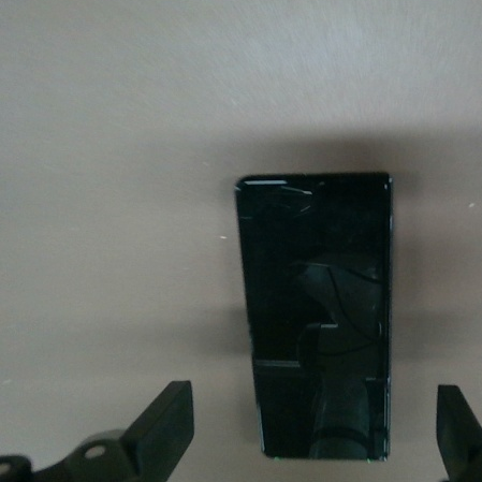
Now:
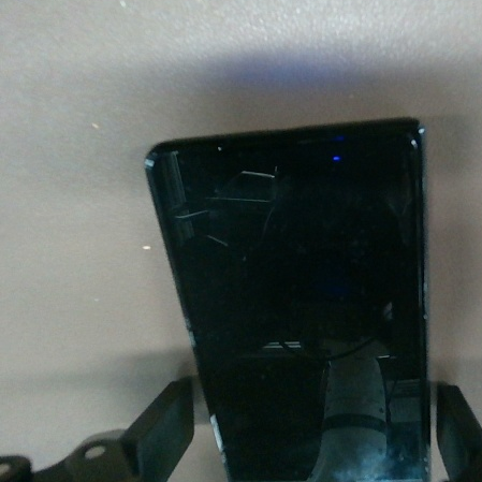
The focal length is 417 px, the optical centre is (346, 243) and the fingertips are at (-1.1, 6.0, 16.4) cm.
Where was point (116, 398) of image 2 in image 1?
[181, 345]
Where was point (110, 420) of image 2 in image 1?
[166, 367]
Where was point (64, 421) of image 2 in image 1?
[135, 364]
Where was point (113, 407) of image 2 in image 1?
[176, 353]
